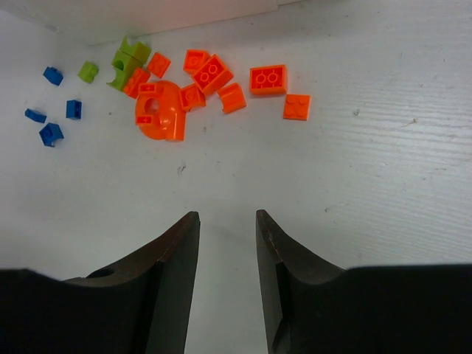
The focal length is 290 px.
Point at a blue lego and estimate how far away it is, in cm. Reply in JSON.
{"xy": [49, 133], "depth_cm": 26.2}
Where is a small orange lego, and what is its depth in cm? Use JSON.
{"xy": [297, 103], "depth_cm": 19.1}
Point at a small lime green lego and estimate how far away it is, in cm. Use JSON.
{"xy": [89, 70], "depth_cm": 25.1}
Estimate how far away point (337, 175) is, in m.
0.183
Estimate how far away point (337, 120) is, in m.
0.185
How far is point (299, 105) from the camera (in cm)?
19.1
